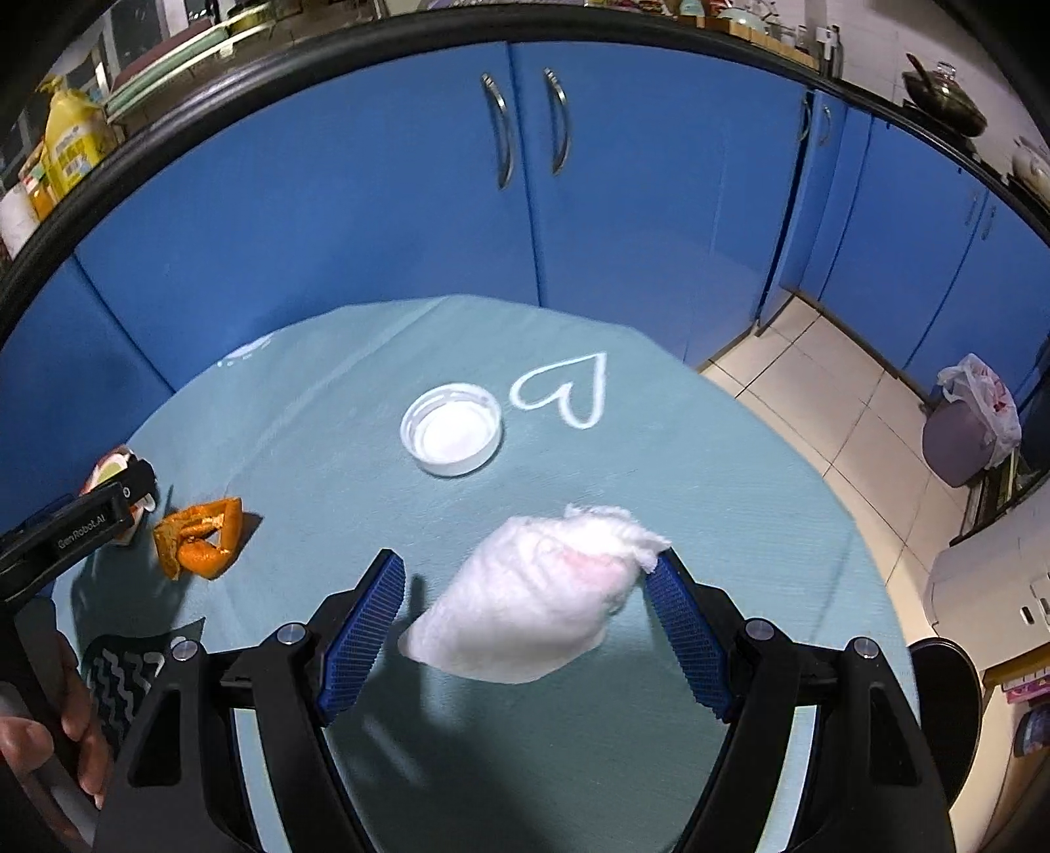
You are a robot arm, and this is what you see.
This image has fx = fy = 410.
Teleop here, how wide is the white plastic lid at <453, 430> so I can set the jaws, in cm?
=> 4.0cm
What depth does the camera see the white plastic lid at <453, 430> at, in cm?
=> 15.8cm
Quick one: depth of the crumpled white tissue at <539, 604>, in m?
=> 0.103m
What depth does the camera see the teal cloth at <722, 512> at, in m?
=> 0.135m
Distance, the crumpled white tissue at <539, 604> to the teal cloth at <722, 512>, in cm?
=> 7.8cm
